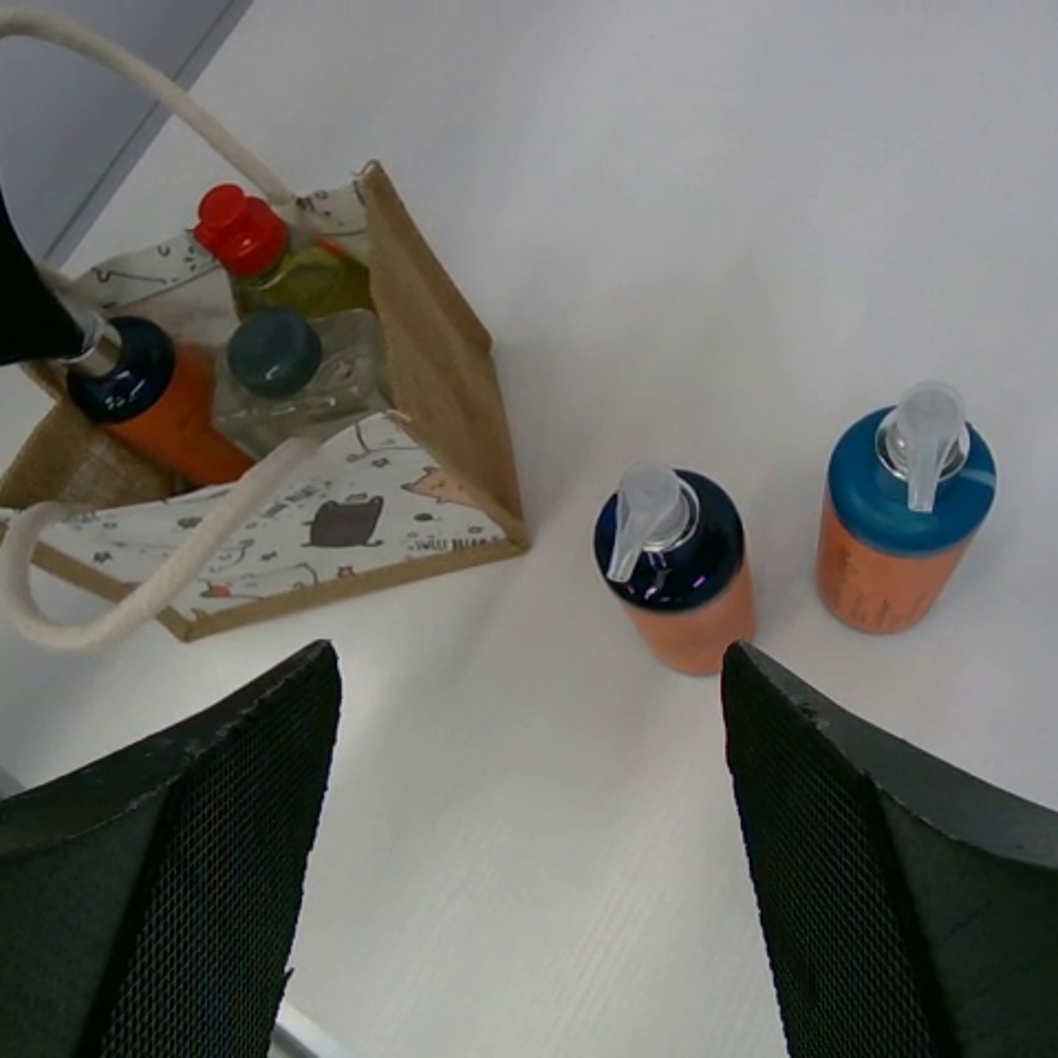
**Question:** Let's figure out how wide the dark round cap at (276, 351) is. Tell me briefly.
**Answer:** About 3.5cm.

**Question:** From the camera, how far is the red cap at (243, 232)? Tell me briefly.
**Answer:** Somewhere near 33.6cm.

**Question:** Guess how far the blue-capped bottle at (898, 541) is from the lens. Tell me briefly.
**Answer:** Looks like 29.6cm.

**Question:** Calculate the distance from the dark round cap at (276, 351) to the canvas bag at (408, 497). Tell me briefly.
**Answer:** About 10.9cm, straight-line.

